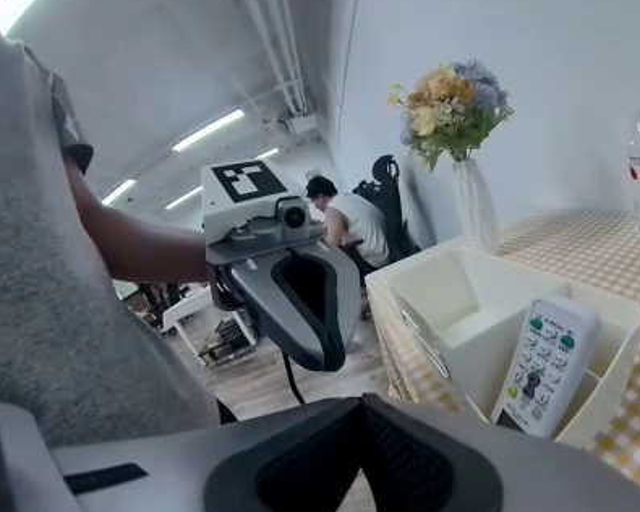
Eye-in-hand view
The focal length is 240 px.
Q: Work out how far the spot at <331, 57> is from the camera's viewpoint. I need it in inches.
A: 94in.
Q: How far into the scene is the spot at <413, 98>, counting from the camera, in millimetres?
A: 370mm.
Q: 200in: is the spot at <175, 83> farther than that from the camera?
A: No.
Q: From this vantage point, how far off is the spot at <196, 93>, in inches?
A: 125in.
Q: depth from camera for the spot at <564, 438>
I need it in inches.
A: 3in.
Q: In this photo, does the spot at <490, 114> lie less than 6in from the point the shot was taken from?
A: No.
